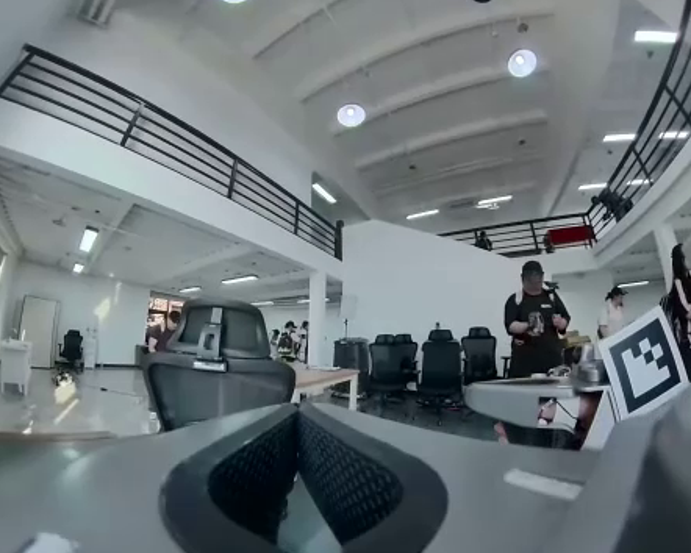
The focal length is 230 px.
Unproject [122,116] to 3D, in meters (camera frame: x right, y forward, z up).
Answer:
(-2.294, 1.578, 1.836)

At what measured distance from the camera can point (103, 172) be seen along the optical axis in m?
1.364

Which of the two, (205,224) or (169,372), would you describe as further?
(205,224)

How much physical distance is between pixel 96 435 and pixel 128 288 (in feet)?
17.595

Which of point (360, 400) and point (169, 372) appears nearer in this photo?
point (169, 372)

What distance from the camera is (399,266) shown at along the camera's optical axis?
189.23 inches

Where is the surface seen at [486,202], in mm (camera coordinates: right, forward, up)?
(5105, 7989, 2640)

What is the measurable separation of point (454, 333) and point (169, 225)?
4.971 metres

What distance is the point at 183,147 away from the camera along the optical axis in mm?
2310

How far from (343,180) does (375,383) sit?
5.063 meters

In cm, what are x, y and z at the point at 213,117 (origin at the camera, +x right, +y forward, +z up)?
(-183.5, 277.9, 241.0)

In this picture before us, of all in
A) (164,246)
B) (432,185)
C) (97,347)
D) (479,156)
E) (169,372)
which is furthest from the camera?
(432,185)

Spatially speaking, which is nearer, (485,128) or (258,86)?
(258,86)

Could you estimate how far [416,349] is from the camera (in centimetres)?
390.5

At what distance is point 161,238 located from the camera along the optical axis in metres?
3.077

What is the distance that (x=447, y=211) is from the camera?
29.551 ft

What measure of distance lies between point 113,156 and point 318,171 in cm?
428.7

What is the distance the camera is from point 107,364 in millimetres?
4144

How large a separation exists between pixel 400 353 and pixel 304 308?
4.698 meters

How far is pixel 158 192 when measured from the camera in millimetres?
1875

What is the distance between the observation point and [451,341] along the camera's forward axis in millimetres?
3262

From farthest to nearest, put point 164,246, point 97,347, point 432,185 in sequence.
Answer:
1. point 432,185
2. point 97,347
3. point 164,246

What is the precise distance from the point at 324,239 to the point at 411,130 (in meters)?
3.844
